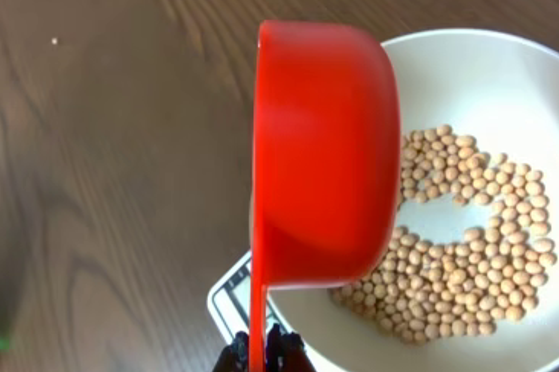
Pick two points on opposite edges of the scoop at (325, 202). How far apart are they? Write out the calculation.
Actual size ≈ 2.8 cm
Edge pixels: (252, 201), (394, 204)
Size in the image = √((394 − 252)² + (204 − 201)²) = 142 px
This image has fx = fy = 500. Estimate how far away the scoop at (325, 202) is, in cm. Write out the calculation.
Depth = focal length × actual size / size in the image = 500 × 2.8 / 142 = 9.9 cm
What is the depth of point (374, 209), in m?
0.09
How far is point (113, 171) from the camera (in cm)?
46.6
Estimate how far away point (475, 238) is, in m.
0.26
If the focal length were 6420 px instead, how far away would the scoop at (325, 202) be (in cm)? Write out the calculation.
Depth = focal length × actual size / size in the image = 6420 × 2.8 / 142 = 126.6 cm
